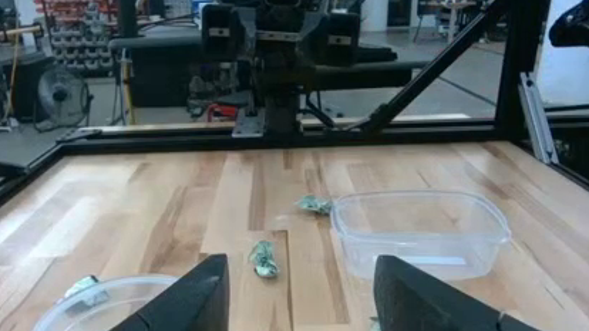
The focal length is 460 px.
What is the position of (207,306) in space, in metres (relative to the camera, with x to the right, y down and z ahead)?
(-0.015, 0.024, 0.077)

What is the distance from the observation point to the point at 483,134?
73.2 cm

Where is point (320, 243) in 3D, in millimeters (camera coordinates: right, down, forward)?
(25, 76, 445)

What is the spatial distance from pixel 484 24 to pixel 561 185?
0.893 feet

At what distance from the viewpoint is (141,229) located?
0.471m

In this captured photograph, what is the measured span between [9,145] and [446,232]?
3.177 meters

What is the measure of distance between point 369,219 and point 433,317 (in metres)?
0.415

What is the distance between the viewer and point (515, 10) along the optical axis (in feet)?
2.303

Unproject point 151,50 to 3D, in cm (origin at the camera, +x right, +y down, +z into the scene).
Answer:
(-33.8, -27.1, 108.3)

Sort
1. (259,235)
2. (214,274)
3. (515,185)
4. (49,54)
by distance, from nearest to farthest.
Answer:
(214,274), (259,235), (515,185), (49,54)

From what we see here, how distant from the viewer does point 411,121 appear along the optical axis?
77.2 cm

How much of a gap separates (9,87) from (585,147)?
3530mm

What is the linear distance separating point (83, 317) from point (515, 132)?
26.12 inches

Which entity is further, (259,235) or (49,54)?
(49,54)

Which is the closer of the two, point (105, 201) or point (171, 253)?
point (171, 253)

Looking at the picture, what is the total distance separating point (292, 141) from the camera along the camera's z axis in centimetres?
71.1

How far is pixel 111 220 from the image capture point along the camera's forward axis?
0.488 m

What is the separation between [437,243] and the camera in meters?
0.430

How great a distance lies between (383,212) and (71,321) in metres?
0.322

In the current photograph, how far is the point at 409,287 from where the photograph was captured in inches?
3.42

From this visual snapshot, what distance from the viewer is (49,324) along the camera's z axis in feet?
1.058

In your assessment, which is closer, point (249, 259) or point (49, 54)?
point (249, 259)

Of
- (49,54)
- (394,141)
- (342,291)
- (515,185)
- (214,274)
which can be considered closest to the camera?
(214,274)
